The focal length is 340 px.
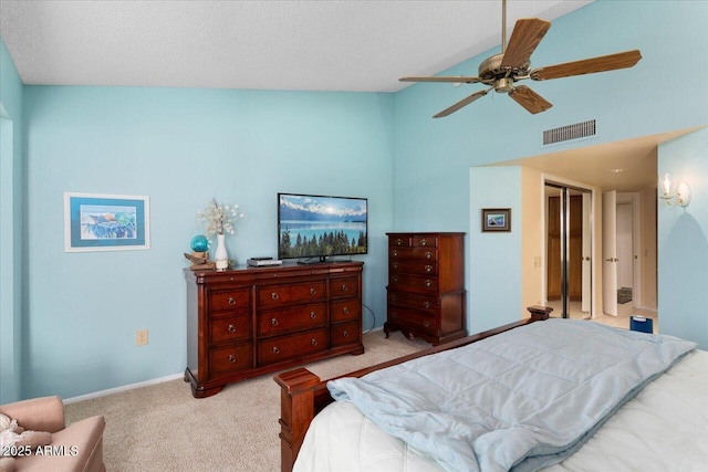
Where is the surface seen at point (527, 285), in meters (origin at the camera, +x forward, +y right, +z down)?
(3.78, 1.91, 0.55)

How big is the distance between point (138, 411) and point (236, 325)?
90 centimetres

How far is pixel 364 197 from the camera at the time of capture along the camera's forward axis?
14.5 feet

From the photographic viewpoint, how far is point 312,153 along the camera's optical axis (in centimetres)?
398

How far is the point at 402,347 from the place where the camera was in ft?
12.8

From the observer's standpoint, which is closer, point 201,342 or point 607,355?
point 607,355

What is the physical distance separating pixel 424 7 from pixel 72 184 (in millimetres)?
3053

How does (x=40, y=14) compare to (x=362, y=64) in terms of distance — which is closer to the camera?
(x=40, y=14)

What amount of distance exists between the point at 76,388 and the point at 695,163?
5014 mm

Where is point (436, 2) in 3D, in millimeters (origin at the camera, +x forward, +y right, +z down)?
(2477, 596, -1688)

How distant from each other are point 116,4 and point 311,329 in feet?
9.20

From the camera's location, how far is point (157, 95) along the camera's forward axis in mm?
3053

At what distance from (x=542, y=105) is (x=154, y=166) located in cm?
308

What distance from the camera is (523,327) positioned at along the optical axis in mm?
2127

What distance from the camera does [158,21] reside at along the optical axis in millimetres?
2123

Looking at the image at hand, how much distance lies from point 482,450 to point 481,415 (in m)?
0.27

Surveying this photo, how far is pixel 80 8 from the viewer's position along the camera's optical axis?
189 centimetres

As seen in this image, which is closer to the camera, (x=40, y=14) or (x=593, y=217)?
(x=40, y=14)

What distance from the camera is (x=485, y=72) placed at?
1.78m

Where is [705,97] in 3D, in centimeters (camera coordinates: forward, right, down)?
(228, 234, -92)

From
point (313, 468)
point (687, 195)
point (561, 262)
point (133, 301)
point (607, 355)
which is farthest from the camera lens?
point (561, 262)

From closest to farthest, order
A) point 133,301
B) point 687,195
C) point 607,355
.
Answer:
point 607,355, point 687,195, point 133,301

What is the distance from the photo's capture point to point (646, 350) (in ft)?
5.56
